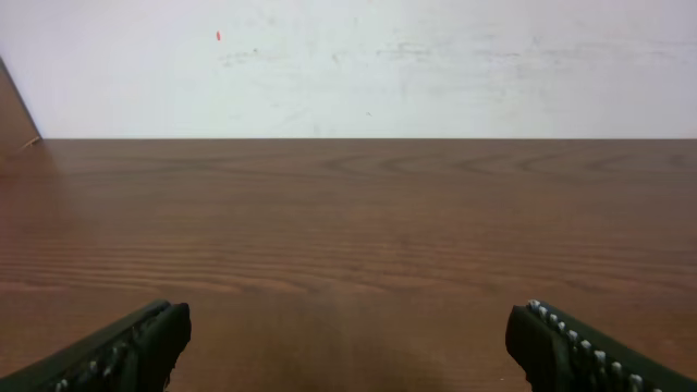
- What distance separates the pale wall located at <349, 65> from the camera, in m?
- 0.546 m
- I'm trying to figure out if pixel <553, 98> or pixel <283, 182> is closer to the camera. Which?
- pixel <283, 182>
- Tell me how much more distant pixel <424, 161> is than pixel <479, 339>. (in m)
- 0.259 m
